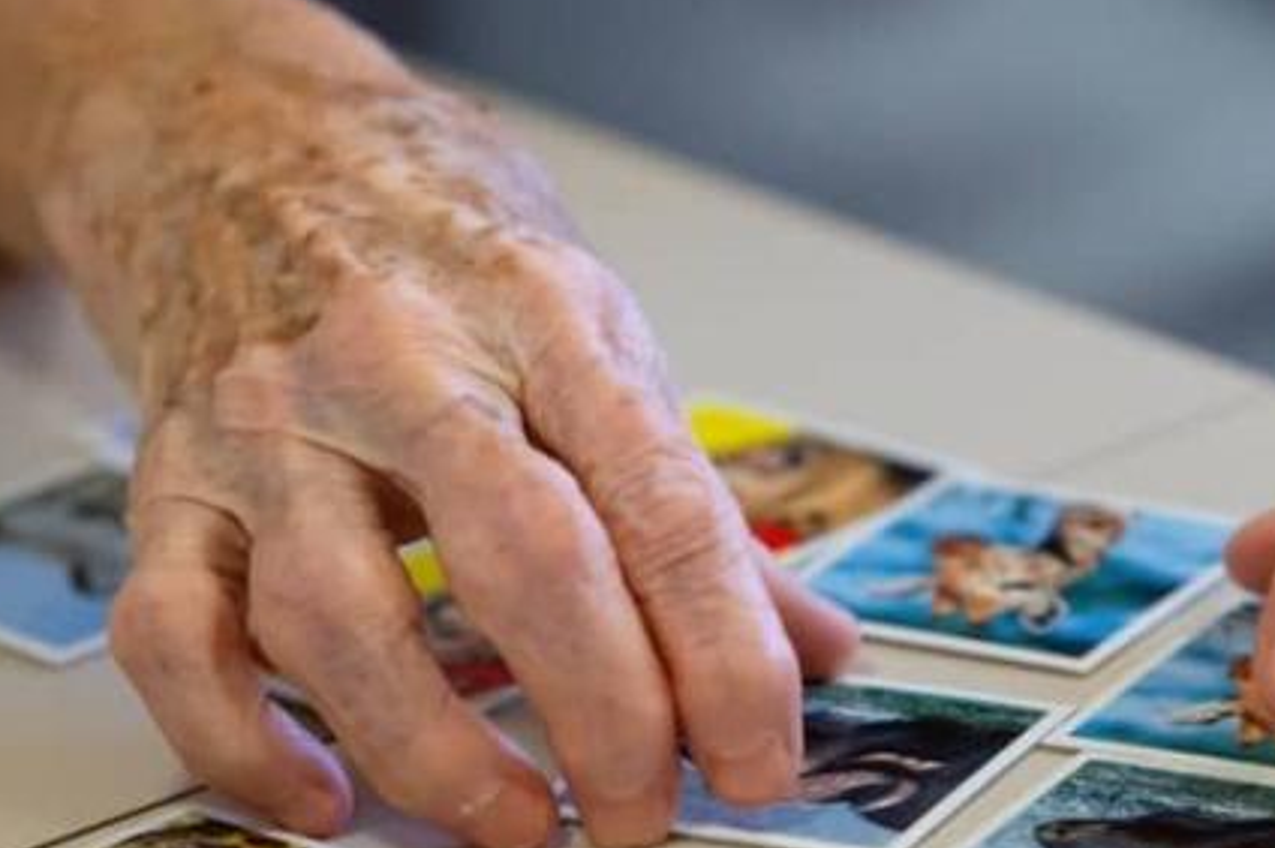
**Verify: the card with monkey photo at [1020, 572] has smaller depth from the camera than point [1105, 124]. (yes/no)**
yes

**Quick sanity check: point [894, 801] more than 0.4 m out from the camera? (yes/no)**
yes

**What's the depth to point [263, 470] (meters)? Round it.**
0.71 m from the camera.

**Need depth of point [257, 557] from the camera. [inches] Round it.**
Roughly 27 in from the viewpoint.

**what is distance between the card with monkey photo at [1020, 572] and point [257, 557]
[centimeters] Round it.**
My estimate is 14 cm.

